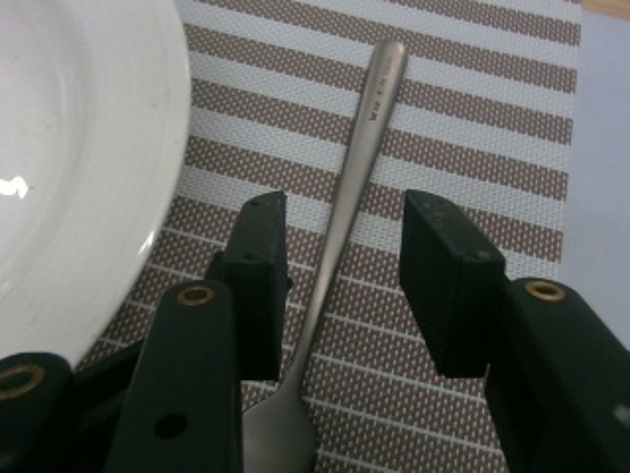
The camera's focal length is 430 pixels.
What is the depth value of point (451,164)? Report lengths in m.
approx. 0.153 metres
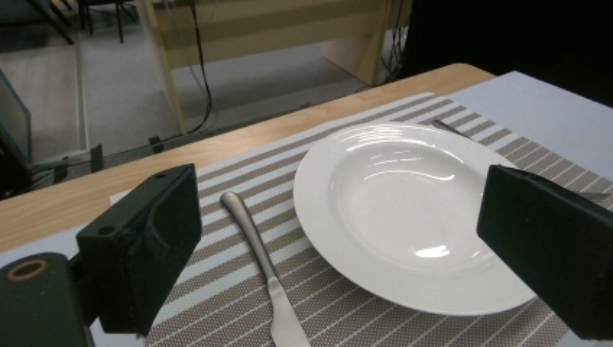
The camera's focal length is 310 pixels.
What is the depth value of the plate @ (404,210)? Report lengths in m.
approx. 0.288 metres
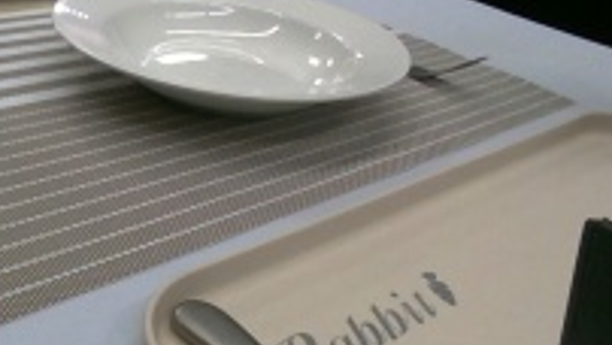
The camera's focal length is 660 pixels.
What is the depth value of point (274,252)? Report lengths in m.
approx. 0.254 metres
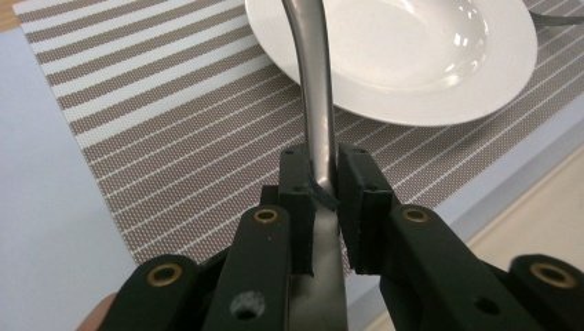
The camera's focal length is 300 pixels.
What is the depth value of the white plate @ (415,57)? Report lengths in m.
approx. 0.235 metres
